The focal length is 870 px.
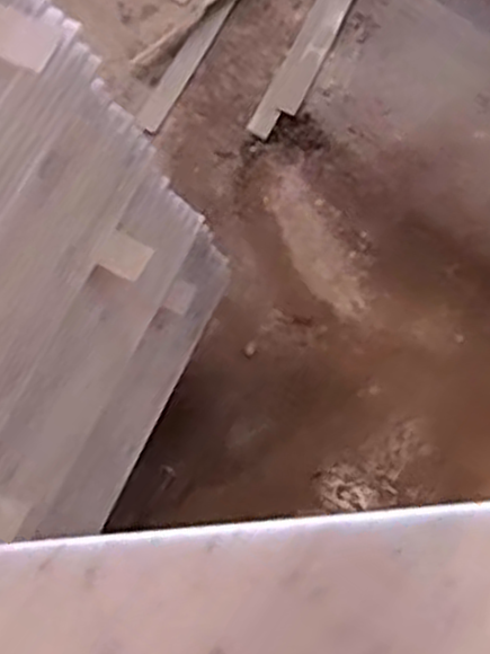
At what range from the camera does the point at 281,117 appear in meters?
1.487

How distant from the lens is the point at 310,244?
141.0cm

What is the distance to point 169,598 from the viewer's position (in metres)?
0.517

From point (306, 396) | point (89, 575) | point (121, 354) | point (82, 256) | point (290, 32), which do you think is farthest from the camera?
point (290, 32)

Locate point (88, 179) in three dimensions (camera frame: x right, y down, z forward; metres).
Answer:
(-0.141, -0.135, 0.807)

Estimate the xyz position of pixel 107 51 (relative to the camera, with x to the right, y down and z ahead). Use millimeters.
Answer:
(-238, -482, 1520)

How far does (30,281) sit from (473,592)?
48.0cm

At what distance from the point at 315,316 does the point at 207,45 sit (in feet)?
1.782

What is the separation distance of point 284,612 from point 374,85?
1.170 metres

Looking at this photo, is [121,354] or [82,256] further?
[121,354]

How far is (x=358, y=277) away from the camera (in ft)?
4.528

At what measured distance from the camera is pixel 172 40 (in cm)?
154.5

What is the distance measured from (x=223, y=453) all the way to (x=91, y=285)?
1.790 feet

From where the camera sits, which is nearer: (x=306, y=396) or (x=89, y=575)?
(x=89, y=575)

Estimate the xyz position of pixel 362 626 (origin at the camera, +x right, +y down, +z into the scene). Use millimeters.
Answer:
(65, 161, 487)

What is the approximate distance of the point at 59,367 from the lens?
0.893m

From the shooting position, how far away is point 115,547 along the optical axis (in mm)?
533

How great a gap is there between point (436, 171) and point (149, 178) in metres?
0.743

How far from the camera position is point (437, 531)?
1.563 feet

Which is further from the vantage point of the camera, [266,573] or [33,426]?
[33,426]

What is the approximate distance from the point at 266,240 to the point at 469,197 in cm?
37.3

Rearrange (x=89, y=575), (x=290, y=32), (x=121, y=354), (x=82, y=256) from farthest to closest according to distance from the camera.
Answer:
1. (x=290, y=32)
2. (x=121, y=354)
3. (x=82, y=256)
4. (x=89, y=575)

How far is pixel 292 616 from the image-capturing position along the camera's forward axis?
49.9cm
